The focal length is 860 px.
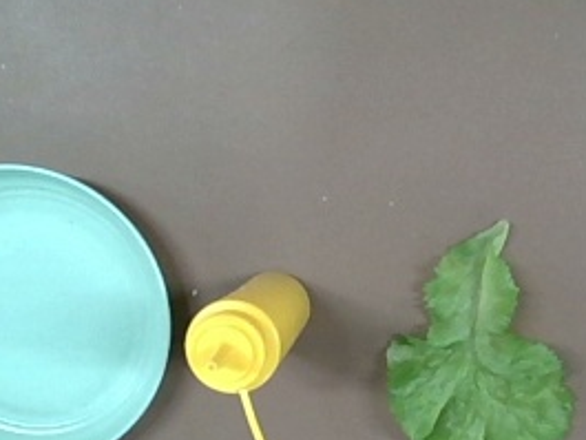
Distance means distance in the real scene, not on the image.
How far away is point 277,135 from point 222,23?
78 millimetres

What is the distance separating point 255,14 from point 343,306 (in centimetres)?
19.4

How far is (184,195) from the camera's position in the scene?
56.9 cm

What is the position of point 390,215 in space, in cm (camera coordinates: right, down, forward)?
(6.4, -0.2, 55.2)

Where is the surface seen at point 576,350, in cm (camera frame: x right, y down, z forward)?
(18.6, 8.6, 54.1)

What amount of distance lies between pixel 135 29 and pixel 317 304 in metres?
0.209

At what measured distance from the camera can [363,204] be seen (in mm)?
554

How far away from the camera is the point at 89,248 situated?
1.879 ft

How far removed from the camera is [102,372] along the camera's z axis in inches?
22.72

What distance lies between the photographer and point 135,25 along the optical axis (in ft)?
1.856

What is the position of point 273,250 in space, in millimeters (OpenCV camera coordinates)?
(-12, 21, 564)

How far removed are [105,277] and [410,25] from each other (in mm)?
254

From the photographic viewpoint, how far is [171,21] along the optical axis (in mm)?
562

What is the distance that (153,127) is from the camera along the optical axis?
56.9cm

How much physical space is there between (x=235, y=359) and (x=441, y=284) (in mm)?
179

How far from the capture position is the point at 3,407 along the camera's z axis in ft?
1.931

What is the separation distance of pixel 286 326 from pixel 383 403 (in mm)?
132

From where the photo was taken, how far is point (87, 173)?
1.893 ft
